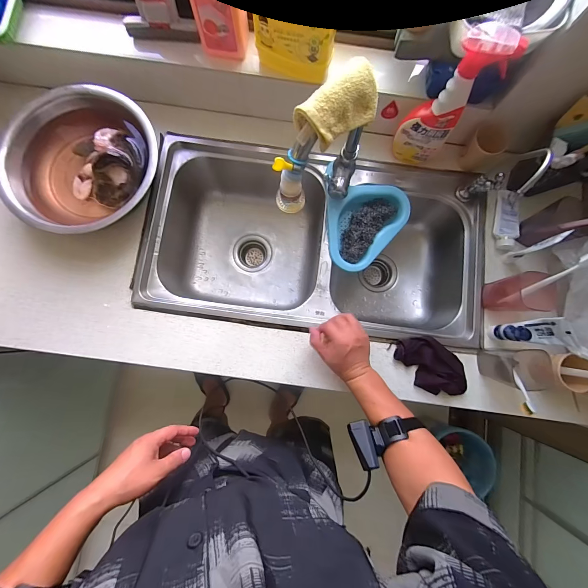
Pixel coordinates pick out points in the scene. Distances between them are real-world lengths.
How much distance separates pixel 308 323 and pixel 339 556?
0.39 m

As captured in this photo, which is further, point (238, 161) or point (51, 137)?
point (238, 161)

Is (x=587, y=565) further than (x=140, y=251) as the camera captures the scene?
Yes

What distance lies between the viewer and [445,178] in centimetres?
70.5

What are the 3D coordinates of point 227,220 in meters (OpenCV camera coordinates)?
(-0.197, -0.217, 0.832)

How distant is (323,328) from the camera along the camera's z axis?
21.22 inches

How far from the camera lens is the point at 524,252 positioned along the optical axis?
23.58 inches

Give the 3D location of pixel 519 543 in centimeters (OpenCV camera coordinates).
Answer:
(96.9, 107.3, 121.4)

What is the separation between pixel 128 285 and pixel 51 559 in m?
0.44

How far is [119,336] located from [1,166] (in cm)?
39.9

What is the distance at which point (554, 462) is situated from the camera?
104.2cm

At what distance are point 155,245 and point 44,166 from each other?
270 millimetres

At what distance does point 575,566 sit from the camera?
1025mm

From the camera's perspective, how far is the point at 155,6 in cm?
52.8

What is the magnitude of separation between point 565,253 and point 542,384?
27.0 centimetres

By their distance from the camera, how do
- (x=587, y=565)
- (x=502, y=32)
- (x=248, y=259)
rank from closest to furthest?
(x=502, y=32), (x=248, y=259), (x=587, y=565)

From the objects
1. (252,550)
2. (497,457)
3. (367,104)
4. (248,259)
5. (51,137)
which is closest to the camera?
(252,550)

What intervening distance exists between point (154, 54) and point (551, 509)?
1.93 meters

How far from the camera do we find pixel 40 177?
587mm

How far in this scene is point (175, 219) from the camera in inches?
26.10

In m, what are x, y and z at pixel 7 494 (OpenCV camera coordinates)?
(-0.812, 0.567, 0.799)

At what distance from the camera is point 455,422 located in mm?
1421
